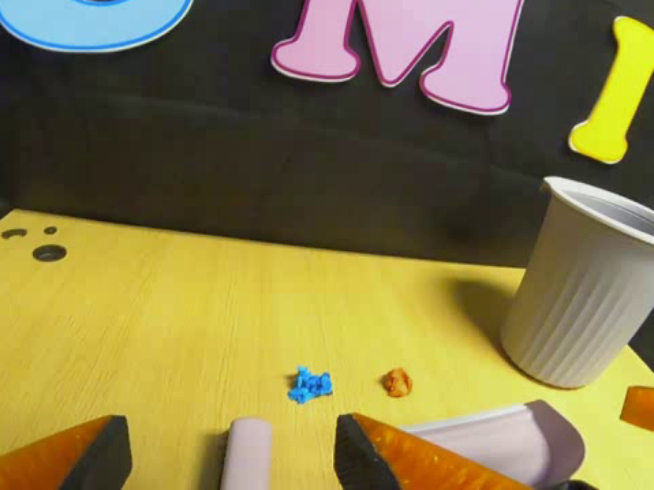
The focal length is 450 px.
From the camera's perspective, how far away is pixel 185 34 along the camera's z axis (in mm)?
474

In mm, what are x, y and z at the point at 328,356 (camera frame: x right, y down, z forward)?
(6, 149, 502)

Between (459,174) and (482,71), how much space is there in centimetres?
17.8

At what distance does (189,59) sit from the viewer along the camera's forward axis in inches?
19.52

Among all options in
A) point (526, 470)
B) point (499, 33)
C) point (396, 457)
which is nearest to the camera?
point (396, 457)

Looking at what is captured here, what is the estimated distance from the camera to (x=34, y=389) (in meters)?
0.34

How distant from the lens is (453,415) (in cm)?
43.8

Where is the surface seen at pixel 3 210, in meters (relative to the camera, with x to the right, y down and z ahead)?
(-0.547, -0.062, 0.595)

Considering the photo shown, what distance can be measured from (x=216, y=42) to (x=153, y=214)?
31.1 cm

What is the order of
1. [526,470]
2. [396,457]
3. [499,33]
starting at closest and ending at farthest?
[396,457] → [526,470] → [499,33]

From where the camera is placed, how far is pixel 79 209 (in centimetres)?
61.5

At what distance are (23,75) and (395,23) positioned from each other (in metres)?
0.52

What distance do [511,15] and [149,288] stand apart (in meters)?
0.67

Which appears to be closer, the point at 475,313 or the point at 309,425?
the point at 309,425

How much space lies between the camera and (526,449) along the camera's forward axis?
14.60 inches

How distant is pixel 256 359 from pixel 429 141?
412 millimetres

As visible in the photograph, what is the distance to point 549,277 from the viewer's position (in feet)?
1.57

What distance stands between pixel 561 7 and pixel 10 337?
883 millimetres

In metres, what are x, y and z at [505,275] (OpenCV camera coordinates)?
(0.350, 0.068, 0.798)

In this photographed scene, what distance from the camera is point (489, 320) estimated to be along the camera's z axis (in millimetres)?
639

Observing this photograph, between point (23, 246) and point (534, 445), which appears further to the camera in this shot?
point (23, 246)

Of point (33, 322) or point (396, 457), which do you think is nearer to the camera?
point (396, 457)

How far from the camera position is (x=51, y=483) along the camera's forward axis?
0.281 ft
